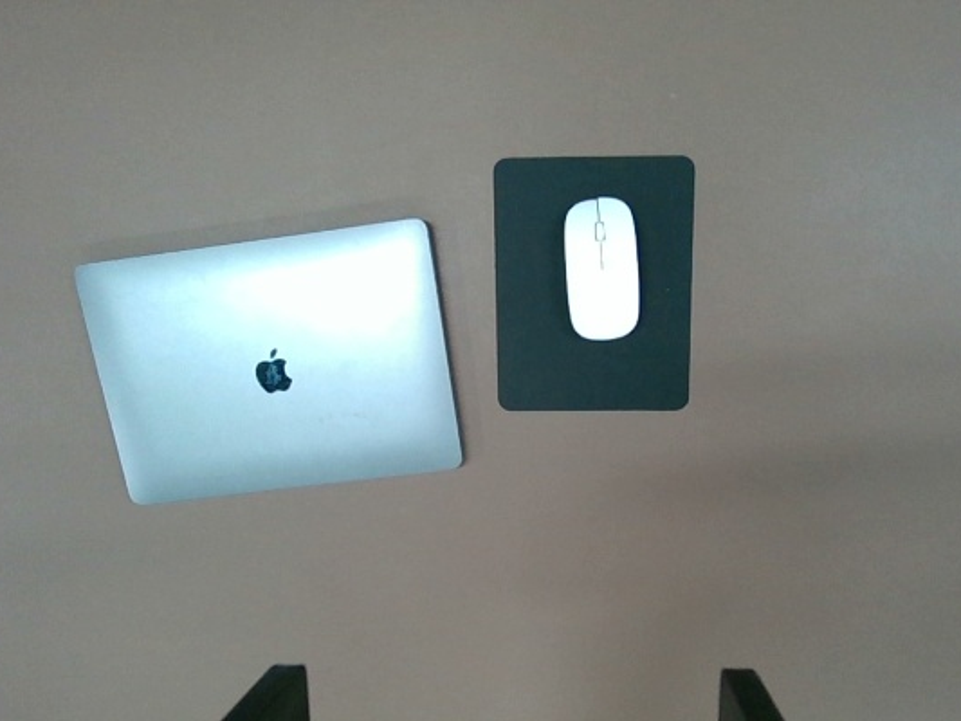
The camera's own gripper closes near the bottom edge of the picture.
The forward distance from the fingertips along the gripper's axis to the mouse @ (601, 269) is 0.42 m.
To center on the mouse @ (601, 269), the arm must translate right.
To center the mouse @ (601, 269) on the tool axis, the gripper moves 0.04 m right and 0.16 m up.
